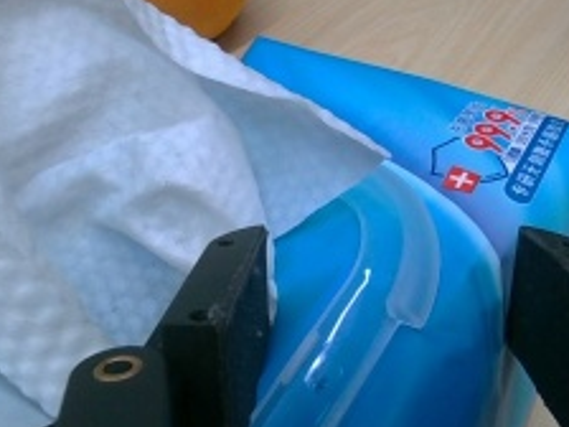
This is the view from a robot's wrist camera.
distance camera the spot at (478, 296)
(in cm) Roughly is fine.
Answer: 9 cm
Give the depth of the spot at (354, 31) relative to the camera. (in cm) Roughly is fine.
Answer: 31 cm
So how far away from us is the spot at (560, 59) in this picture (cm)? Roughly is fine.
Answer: 26 cm
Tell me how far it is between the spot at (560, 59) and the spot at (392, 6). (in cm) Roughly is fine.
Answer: 11 cm
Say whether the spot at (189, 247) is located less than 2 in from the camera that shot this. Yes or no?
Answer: no
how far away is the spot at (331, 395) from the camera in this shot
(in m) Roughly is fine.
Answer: 0.09 m
